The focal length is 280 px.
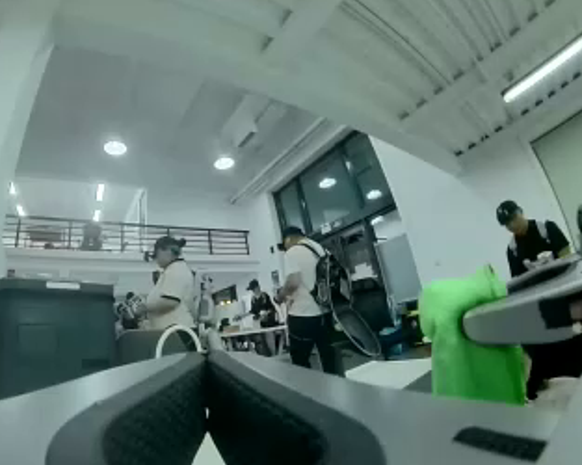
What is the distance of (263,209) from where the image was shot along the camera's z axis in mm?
7927

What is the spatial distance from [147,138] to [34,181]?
116.88 inches

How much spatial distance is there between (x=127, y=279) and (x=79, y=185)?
8.537 ft

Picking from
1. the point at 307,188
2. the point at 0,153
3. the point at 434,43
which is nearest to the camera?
the point at 0,153

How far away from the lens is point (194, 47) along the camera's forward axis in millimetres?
1367

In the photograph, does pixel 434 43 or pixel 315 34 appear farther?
pixel 434 43

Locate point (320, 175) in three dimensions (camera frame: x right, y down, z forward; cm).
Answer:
(75.1, -137.7, 695.0)

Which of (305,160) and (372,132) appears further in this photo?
(305,160)

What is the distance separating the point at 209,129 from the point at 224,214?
2.90 meters

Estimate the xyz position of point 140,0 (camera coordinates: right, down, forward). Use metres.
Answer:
(-0.762, -1.344, 1.135)

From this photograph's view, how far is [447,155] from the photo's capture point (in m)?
4.03

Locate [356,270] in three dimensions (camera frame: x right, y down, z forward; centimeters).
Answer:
(139.7, 80.7, 615.5)

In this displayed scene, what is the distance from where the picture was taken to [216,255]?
7165mm

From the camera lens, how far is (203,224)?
725.0 centimetres

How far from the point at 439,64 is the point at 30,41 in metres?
3.07

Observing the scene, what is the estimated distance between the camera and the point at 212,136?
5701 millimetres

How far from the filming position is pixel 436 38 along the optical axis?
203.7cm

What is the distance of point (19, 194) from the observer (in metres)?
4.21

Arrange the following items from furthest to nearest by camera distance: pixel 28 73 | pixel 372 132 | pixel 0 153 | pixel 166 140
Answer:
pixel 166 140 → pixel 372 132 → pixel 28 73 → pixel 0 153

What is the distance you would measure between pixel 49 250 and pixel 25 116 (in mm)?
5455

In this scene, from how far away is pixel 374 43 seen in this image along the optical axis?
6.555 feet

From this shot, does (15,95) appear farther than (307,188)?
No

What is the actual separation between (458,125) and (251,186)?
518.2cm
